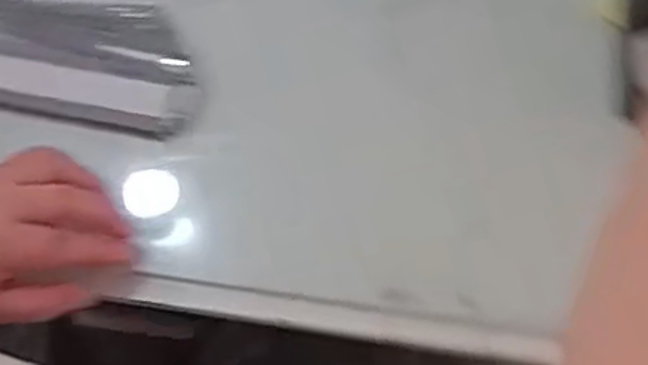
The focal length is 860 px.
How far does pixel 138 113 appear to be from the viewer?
0.534 meters

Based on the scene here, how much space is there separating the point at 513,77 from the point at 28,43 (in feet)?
1.028

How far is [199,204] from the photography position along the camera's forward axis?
0.562 m

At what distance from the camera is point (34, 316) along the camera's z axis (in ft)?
1.566

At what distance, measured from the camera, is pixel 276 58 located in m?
0.572

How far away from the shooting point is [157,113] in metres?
0.536

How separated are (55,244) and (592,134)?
13.04 inches

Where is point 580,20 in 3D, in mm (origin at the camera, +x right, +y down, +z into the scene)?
(162, -105, 576)

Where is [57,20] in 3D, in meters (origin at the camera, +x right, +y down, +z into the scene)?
(-0.177, -0.108, 0.554)

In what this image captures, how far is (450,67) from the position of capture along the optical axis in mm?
576

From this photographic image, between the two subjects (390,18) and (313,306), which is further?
(390,18)

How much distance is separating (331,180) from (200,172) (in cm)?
8.5

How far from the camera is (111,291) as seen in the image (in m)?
0.494

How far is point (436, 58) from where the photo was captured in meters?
0.576

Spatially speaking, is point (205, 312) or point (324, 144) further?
point (324, 144)

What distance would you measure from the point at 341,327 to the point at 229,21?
21.4 cm

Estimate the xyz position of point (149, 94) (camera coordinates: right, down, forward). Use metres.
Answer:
(-0.110, -0.056, 0.534)

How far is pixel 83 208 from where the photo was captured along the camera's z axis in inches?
18.69

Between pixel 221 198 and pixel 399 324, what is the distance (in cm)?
14.0

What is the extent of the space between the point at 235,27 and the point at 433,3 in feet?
0.433
